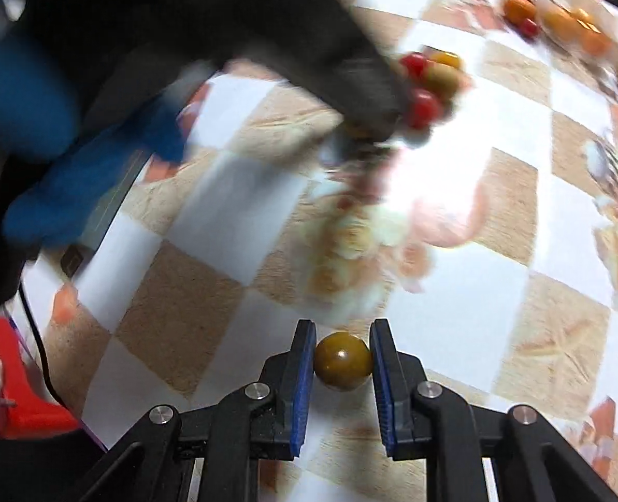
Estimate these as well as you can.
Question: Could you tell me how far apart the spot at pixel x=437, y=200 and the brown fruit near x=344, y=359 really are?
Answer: 0.096 meters

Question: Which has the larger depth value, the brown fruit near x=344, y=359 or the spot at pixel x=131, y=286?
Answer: the spot at pixel x=131, y=286

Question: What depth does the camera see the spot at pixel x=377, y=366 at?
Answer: 0.094 meters

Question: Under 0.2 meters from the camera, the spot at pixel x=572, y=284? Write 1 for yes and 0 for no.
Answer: 1

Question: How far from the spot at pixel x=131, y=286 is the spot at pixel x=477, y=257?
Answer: 0.189 meters

